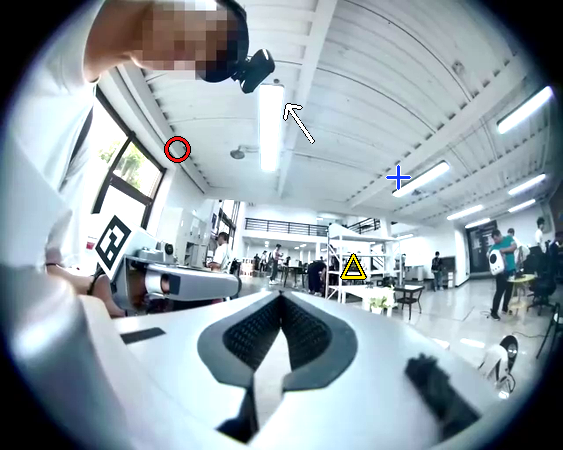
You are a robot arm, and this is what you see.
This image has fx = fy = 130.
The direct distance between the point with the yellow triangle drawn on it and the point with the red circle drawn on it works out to 444cm.
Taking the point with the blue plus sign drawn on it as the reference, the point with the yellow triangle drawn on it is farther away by 109cm.
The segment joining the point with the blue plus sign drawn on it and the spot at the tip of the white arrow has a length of 221cm.
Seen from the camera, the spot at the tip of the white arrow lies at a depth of 126cm.
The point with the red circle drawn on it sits 175cm from the camera.
